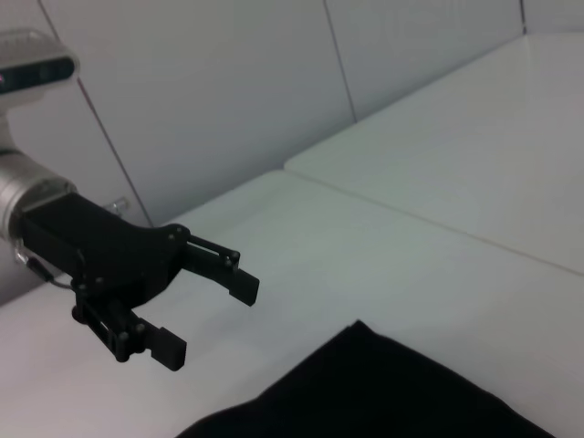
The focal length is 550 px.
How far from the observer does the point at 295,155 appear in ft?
3.079

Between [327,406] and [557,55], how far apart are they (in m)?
0.766

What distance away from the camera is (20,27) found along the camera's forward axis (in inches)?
27.91

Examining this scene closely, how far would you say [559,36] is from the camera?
38.79 inches

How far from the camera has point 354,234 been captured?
0.615 m

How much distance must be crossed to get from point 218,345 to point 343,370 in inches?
5.41

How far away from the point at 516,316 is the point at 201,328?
0.954 feet

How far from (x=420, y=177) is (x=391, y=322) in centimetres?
26.9

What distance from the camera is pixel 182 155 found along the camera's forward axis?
2.799 ft

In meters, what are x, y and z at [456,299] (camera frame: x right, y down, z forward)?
(0.135, 0.067, 0.471)

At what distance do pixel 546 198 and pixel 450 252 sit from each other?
121 millimetres

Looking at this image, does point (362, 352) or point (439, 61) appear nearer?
point (362, 352)

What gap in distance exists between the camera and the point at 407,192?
0.662 metres

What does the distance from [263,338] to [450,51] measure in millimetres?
718

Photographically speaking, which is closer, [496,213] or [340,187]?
[496,213]

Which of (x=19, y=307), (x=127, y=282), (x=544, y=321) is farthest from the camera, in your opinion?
(x=19, y=307)

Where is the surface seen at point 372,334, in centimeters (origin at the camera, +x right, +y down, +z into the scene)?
(6.2, 9.4, 45.8)

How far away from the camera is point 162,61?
0.797 metres

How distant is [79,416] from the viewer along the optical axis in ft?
1.597

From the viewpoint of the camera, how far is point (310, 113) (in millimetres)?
927

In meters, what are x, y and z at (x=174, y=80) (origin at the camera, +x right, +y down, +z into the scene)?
(-0.179, -0.205, 0.813)

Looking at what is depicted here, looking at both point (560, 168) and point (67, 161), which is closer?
point (560, 168)

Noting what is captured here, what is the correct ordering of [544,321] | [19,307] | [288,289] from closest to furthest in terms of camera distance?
[544,321], [288,289], [19,307]
